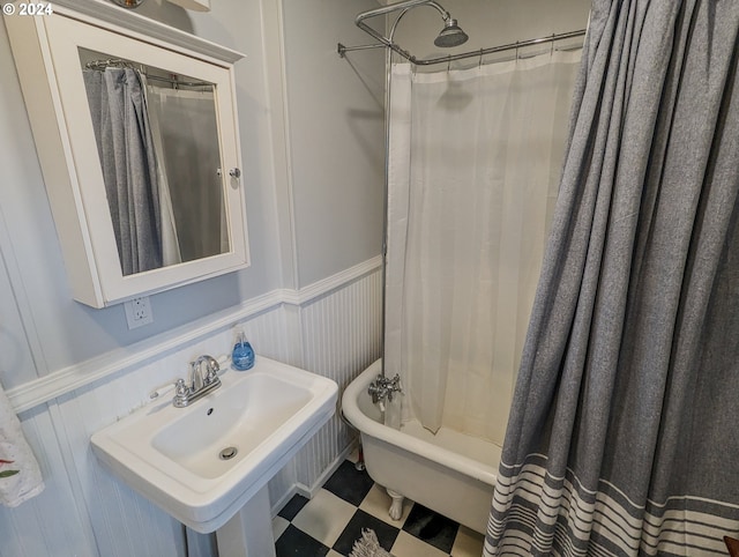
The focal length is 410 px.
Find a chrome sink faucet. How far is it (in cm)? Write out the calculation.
Location: (198, 381)
Endpoints: (174, 406), (216, 359)
Size in the image = sqrt((216 - 174)^2 + (406 - 359)^2) = 63 px
Physical size ≈ 16.8 cm
Depth = focal length * physical size / size in the image = 410 * 16.8 / 63 = 109.3 cm
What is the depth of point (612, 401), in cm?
97.9
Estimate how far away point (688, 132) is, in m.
0.836
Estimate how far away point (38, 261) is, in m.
0.862
